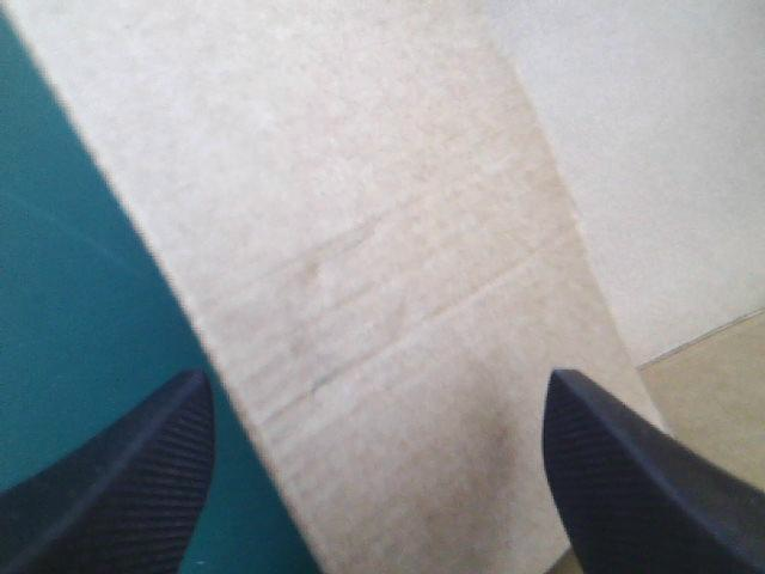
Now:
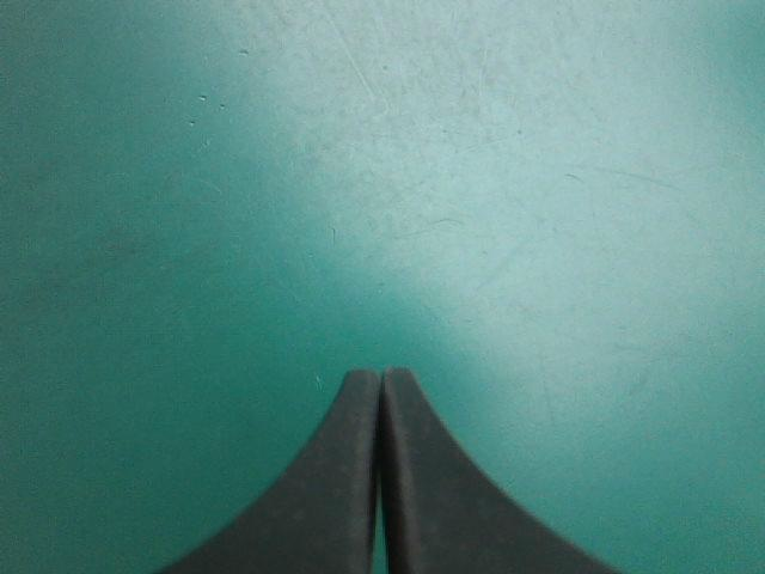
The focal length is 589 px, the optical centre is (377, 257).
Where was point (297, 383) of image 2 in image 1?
out of view
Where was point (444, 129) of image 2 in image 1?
out of view
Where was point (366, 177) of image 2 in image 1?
out of view
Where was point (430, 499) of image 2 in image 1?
on the gripper
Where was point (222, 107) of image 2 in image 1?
out of view
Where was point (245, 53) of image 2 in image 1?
out of view
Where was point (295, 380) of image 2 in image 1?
out of view
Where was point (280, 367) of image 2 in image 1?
out of view
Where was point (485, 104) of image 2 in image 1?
out of view
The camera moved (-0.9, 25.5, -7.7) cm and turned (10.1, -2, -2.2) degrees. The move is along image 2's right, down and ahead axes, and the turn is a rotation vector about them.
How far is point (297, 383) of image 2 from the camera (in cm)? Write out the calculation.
Same point in image 1: out of view, so can't triangulate
Estimated depth ≈ 26.1 cm
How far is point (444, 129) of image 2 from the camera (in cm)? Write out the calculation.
Same point in image 1: out of view, so can't triangulate
Estimated depth ≈ 26.8 cm
